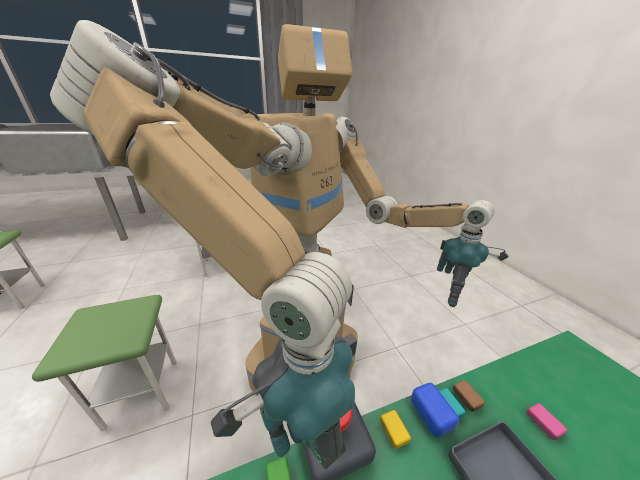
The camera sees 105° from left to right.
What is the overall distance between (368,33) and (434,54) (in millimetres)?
1757

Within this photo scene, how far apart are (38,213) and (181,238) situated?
225.9 cm

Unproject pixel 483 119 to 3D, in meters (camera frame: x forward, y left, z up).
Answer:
(2.480, -1.661, 1.224)

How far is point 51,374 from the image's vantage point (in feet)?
2.899

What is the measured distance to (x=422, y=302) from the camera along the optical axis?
6.435 feet

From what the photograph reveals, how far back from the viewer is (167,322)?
5.625 feet

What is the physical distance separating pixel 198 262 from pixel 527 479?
2.476m

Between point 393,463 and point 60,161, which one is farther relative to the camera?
point 60,161

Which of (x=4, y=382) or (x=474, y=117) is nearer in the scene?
(x=4, y=382)

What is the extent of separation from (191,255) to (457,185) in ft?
10.013

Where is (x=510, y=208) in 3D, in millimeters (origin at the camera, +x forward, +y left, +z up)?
(2358, -1841, 304)

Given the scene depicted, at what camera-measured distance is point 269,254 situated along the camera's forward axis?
0.216 meters

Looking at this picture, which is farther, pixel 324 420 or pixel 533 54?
pixel 533 54

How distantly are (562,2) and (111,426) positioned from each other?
3.905 meters

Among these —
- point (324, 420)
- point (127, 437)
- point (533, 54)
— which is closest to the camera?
point (324, 420)

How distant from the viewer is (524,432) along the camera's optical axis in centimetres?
53.4

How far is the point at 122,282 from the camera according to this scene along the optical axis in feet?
6.809

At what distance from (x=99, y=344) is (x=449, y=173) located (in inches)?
133.00

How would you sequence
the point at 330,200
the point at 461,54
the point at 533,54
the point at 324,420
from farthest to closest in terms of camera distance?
1. the point at 461,54
2. the point at 533,54
3. the point at 330,200
4. the point at 324,420

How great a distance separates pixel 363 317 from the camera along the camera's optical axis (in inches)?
71.06

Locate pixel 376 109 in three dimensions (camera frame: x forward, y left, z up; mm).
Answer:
(4144, -959, 2216)

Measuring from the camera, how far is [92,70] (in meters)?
0.241

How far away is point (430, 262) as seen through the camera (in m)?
2.475
